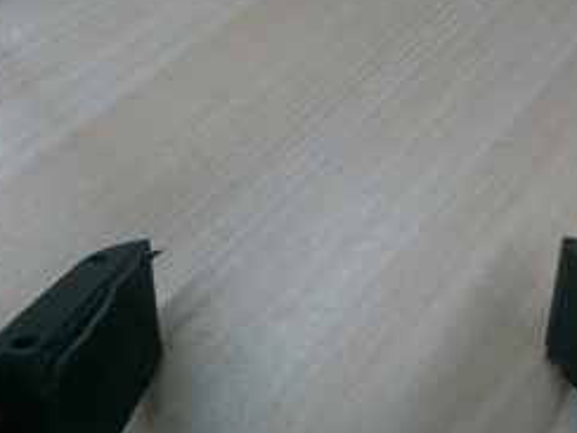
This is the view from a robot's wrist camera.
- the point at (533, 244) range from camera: 121 millimetres.
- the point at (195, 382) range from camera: 109 millimetres.
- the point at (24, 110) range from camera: 148 millimetres.
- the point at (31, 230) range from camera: 128 millimetres.
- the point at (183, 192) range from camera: 132 millimetres.
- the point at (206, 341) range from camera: 113 millimetres.
